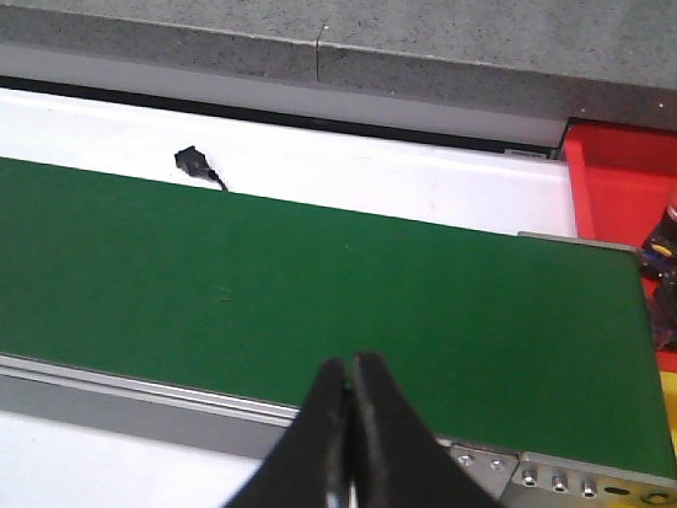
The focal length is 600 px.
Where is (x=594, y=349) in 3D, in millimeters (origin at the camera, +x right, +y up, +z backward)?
(142, -53, -337)

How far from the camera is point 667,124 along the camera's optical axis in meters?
0.494

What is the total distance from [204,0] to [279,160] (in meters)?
0.159

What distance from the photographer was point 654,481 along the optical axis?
0.944 ft

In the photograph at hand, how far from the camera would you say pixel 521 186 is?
0.532 metres

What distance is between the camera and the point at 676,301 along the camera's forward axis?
0.398 metres

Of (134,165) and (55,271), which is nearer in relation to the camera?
(55,271)

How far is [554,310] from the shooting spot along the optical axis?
355mm

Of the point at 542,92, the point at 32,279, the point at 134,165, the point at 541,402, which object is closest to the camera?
the point at 541,402

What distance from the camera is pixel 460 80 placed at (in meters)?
0.502

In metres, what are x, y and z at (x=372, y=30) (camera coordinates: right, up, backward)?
(0.030, 0.194, -0.520)

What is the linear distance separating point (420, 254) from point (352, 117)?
23.0 centimetres

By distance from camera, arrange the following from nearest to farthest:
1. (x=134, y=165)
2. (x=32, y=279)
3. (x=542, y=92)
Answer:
(x=32, y=279) < (x=542, y=92) < (x=134, y=165)

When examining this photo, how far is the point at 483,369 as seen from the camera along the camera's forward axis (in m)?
0.327

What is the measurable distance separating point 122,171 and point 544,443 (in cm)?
40.9

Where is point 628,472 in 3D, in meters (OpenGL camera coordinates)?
(0.137, -0.103, -0.291)

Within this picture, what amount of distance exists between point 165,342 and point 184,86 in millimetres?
322

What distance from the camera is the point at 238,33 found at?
512mm

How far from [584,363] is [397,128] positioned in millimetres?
306

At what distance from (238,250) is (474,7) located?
0.336 m

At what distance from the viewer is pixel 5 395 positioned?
36.2cm

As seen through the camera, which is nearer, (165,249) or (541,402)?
(541,402)
